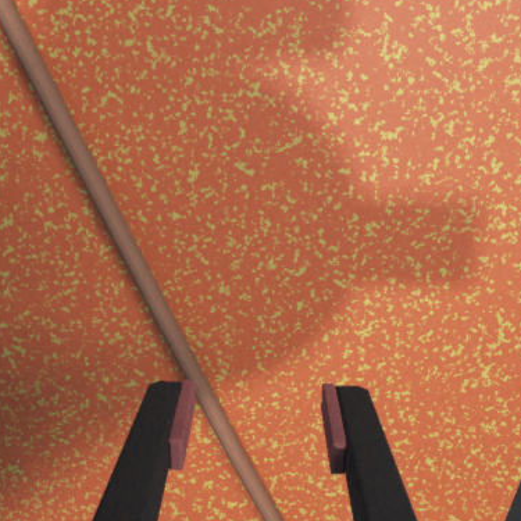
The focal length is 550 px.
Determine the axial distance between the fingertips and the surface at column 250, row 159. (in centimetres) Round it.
7cm ahead.
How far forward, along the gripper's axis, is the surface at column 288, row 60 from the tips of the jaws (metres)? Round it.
Looks like 0.07m.
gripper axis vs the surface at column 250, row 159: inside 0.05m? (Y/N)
Y.
